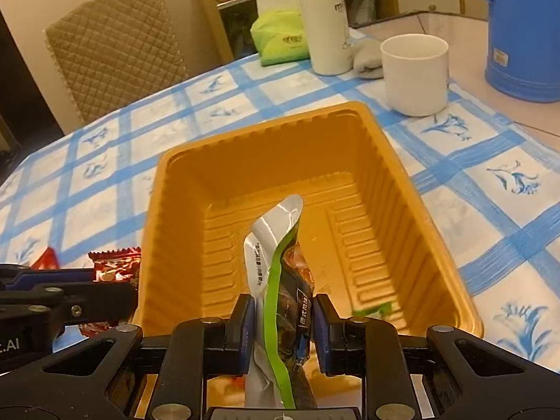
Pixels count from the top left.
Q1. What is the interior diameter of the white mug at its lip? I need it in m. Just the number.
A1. 0.07

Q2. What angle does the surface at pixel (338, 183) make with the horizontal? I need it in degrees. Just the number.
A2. 3

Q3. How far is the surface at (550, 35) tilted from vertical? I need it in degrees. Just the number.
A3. 5

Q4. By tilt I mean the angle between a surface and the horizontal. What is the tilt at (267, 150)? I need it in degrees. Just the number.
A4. 74

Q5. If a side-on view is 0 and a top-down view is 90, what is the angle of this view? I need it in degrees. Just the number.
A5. 42

